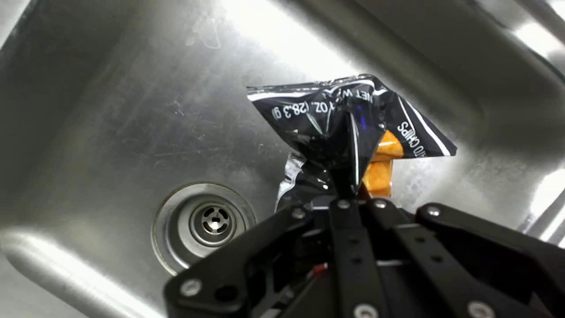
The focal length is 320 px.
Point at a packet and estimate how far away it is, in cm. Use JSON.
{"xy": [332, 117], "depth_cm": 14.9}
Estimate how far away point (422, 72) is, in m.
0.31
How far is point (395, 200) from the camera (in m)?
0.35
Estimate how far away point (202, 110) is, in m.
0.34
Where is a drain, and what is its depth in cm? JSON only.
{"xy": [205, 215], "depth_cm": 37.8}
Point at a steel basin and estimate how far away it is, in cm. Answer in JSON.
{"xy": [132, 123], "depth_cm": 33.8}
